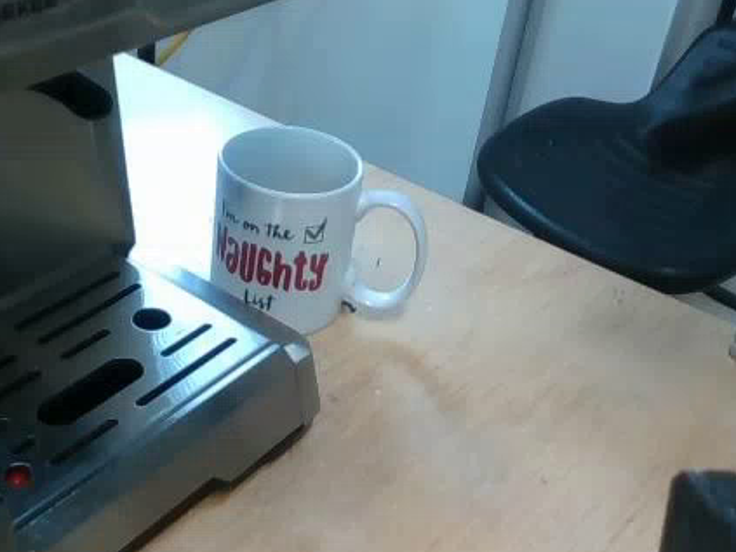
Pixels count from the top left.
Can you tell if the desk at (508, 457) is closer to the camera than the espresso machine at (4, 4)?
no
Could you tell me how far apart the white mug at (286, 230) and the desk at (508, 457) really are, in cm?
16.6 cm
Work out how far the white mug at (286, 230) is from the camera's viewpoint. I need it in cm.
55.7 cm
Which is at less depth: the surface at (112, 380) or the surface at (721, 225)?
the surface at (112, 380)
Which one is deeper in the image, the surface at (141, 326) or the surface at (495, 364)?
the surface at (495, 364)
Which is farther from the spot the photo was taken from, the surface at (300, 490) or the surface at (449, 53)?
the surface at (449, 53)
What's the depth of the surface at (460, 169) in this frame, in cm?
147.8 cm
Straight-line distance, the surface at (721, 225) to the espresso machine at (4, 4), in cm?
95.7 cm
